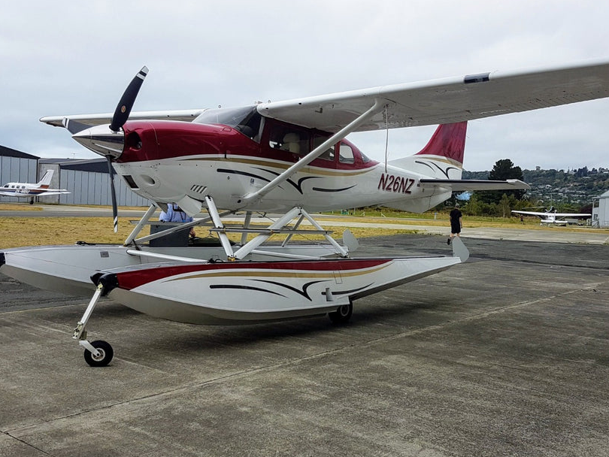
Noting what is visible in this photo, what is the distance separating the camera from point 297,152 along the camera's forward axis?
821 centimetres

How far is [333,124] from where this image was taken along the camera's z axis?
8.27m

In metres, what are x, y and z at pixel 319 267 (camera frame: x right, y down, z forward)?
(0.19, 0.49, 6.72)

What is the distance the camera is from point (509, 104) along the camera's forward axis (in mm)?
7103

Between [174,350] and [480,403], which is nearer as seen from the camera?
[480,403]

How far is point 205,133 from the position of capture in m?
7.00

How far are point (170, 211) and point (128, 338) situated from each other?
509cm

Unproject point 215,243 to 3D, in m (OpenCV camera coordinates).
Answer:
(-2.09, 0.34, 13.07)

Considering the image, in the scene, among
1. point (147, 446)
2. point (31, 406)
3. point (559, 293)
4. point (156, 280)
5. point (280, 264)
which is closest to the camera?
point (147, 446)

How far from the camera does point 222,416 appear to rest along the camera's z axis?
3.77 metres

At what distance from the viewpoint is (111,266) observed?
25.0ft

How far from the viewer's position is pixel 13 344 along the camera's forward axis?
5.71m

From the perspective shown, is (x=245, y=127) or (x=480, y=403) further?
(x=245, y=127)

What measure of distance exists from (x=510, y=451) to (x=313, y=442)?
1.18 metres

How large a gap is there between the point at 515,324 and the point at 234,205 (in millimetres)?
4145

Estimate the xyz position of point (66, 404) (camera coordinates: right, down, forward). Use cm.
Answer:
(-167, 125, 399)

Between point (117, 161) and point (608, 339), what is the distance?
6.16m

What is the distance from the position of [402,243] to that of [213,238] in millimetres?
7997

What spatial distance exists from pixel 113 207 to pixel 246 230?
1.98 meters

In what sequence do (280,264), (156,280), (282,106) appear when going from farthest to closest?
1. (282,106)
2. (280,264)
3. (156,280)

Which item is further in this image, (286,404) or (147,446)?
(286,404)

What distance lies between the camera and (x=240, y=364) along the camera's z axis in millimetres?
5107

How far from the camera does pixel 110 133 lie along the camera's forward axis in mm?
6457
